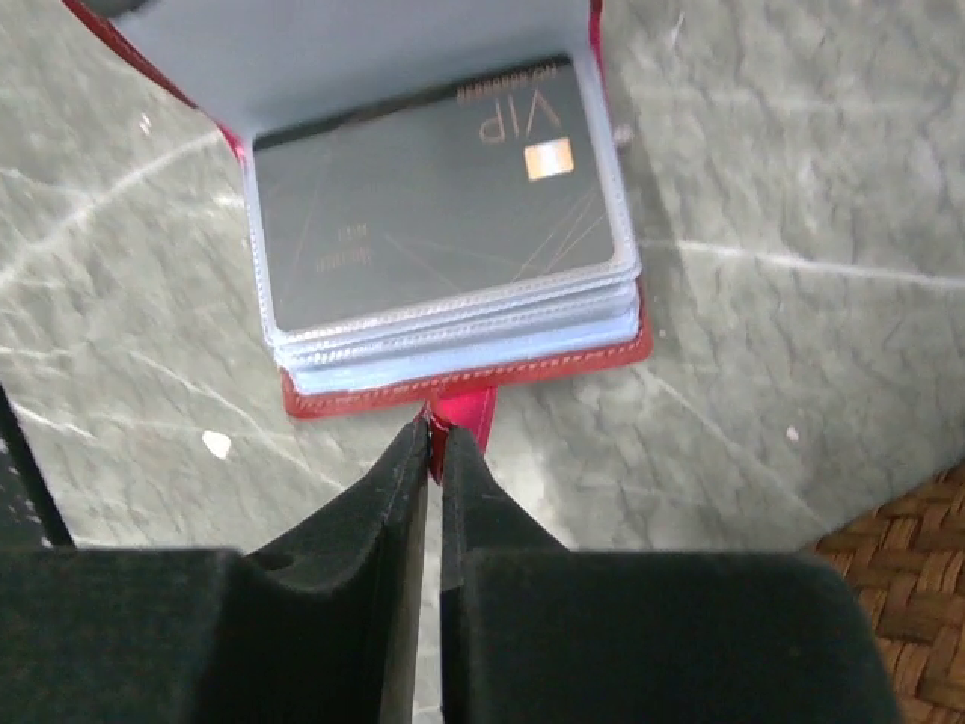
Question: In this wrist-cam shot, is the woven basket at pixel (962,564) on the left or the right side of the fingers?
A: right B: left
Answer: A

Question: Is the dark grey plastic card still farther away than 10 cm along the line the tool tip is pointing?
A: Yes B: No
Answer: B

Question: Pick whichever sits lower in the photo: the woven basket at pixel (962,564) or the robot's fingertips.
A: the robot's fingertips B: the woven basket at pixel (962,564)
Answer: B

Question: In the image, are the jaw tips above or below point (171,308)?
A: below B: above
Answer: A

